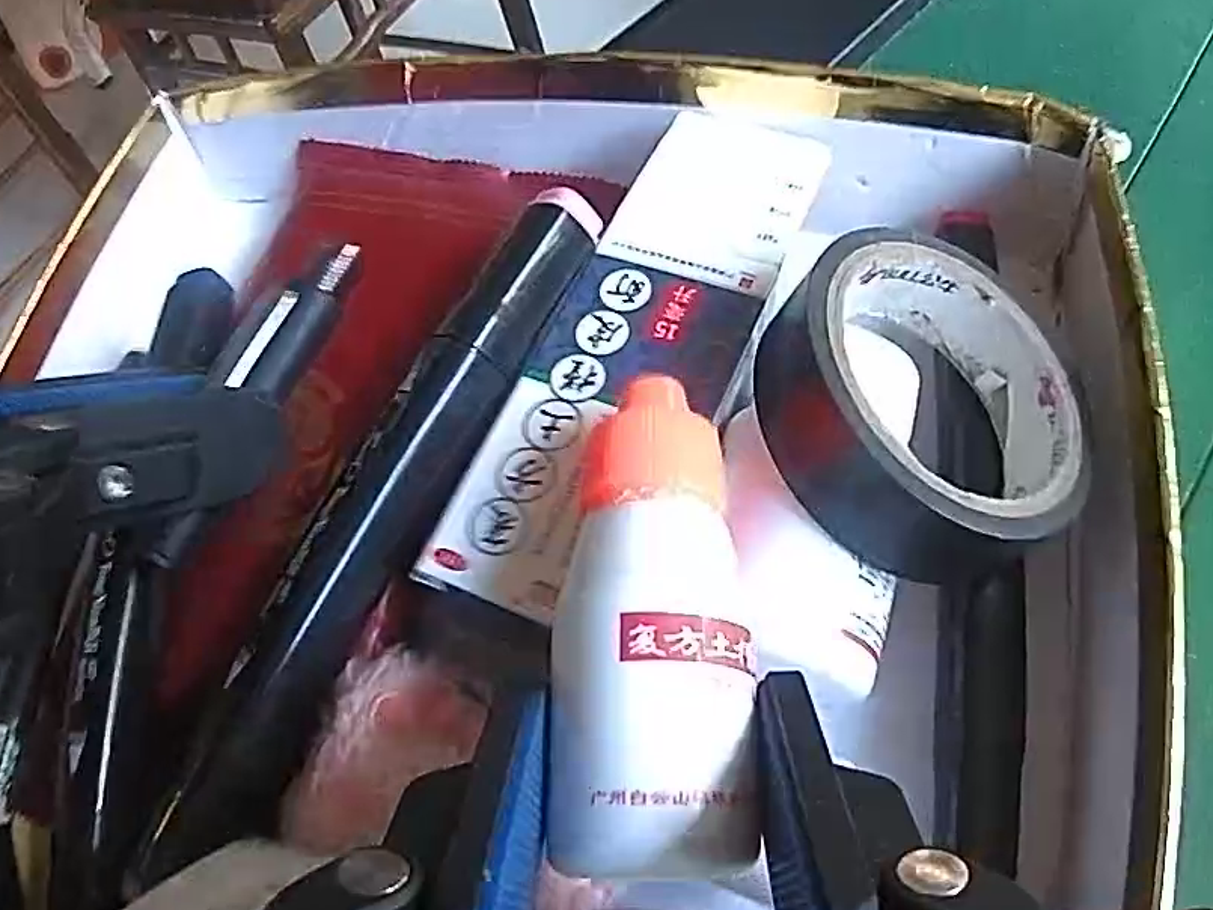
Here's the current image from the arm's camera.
Packing a shelf left to right in the order shown in the photo, does the bottle at pixel (650, 764) go in before or after the black tape roll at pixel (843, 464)?
=> before
Suppose the black tape roll was accidentally set down in the bottle at pixel (650, 764)'s spot. To return it, should it go right or left in this view?
=> right
Cropping away the upper part of the picture bit by bit, which of the black tape roll or the bottle at pixel (650, 764) is the last to remain?
=> the bottle
